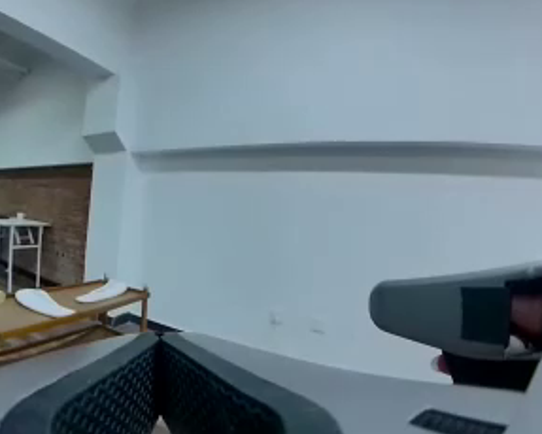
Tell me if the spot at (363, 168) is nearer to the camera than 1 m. no
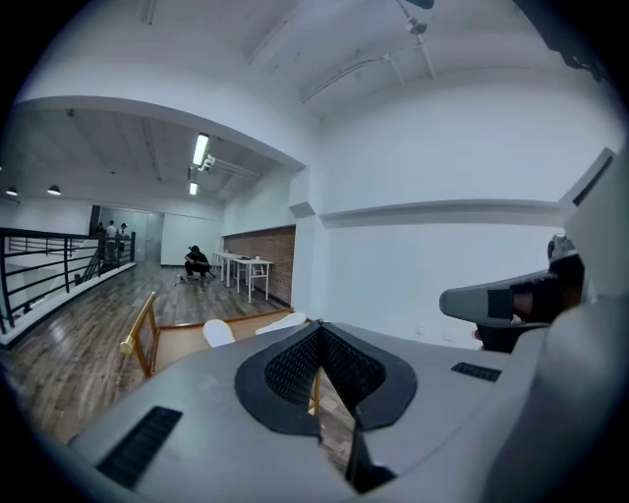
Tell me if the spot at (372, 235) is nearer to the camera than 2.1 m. yes
